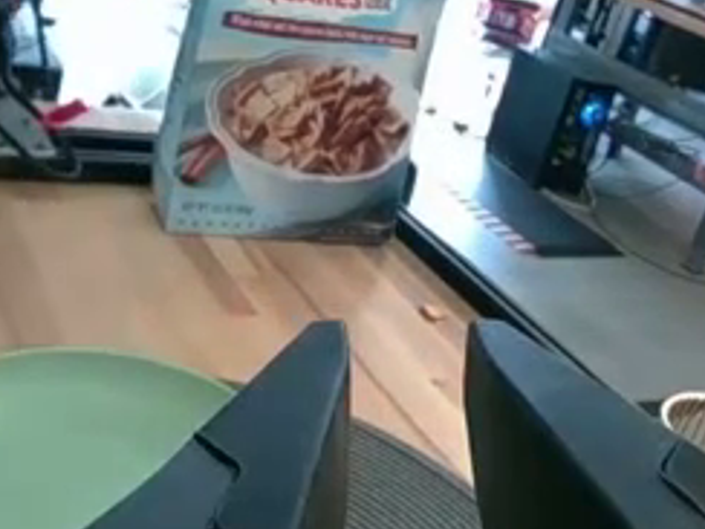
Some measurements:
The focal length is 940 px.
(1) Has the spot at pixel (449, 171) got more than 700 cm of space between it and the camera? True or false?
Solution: False.
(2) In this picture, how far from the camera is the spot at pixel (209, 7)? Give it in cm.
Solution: 64.1 cm or so.
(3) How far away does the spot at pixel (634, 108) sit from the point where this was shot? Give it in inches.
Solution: Roughly 163.3 in from the viewpoint.
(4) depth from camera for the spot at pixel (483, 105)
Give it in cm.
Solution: About 438.3 cm.
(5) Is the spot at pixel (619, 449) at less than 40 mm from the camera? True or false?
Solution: False.
